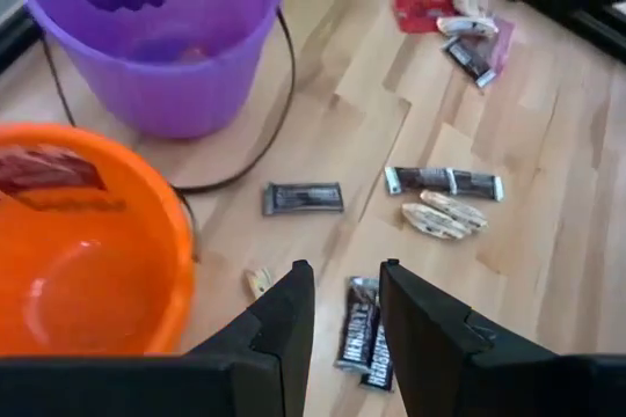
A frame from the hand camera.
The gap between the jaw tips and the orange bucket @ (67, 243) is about 27.6 cm.
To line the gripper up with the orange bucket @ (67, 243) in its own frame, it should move 20.6 cm left and 6.9 cm down.
